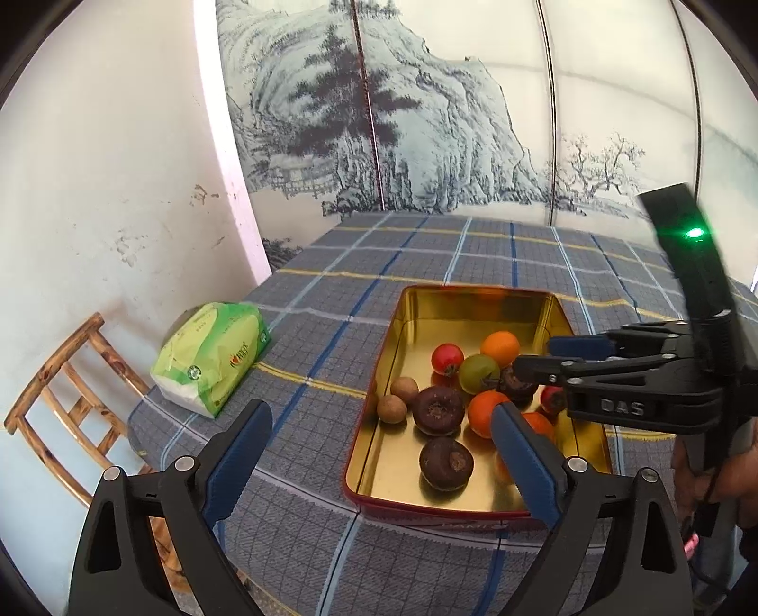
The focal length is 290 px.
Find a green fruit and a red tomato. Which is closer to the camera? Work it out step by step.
Green fruit: pixel (477, 373), depth ~ 23.7 cm
Red tomato: pixel (446, 358), depth ~ 26.2 cm
Compare the depths: 23.7 < 26.2
Closer: green fruit
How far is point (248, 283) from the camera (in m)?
1.095
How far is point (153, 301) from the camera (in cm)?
70.5
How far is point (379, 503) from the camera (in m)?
0.143
